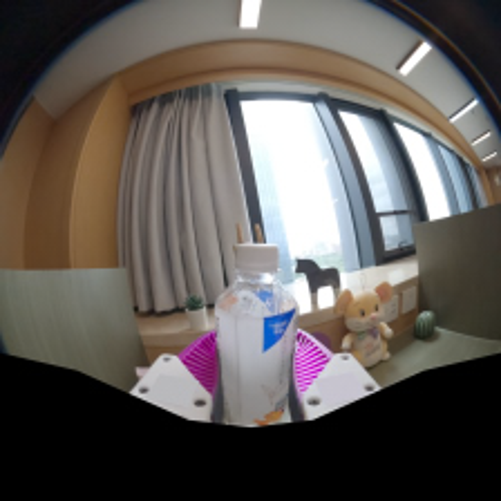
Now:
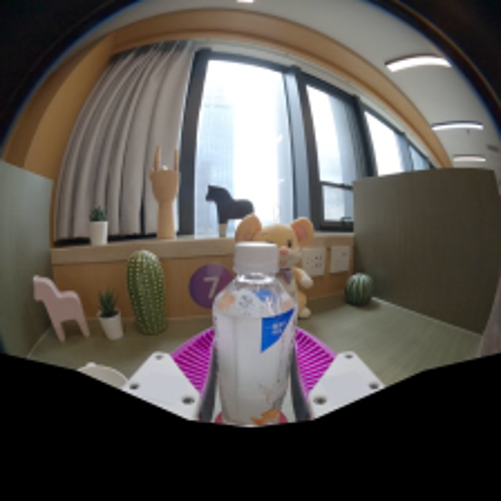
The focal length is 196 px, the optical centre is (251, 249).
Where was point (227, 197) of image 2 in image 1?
[314, 268]
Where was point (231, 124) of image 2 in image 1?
[284, 170]
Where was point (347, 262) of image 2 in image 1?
[414, 301]
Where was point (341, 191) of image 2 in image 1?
[394, 217]
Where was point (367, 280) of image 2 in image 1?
[431, 316]
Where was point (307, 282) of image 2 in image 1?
[389, 334]
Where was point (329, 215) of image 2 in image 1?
[389, 245]
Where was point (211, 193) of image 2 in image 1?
[300, 266]
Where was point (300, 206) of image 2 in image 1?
[363, 243]
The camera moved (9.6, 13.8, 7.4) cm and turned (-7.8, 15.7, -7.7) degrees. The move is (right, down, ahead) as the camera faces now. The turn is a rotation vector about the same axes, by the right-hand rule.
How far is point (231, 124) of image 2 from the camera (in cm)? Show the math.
In image 1: (284, 170)
Lens distortion: too large to triangulate
Depth ≈ 102.4 cm
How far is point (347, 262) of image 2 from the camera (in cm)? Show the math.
In image 1: (414, 301)
Lens distortion: too large to triangulate
Depth ≈ 62.6 cm
